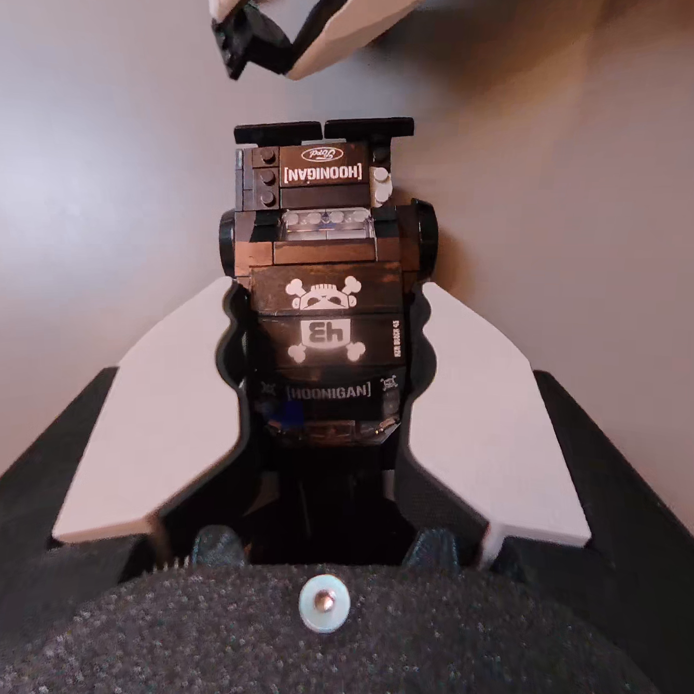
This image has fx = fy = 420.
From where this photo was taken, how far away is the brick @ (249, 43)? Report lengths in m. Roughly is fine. Its depth is about 0.12 m.
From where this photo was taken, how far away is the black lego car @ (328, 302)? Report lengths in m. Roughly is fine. It's 0.13 m away.
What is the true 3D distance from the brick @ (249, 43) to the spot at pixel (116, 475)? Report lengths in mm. They're about 127 mm apart.
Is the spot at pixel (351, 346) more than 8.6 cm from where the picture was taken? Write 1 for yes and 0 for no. 1
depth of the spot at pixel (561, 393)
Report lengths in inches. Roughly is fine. Looks like 3 in.
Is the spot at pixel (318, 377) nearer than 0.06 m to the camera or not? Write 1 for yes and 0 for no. 0
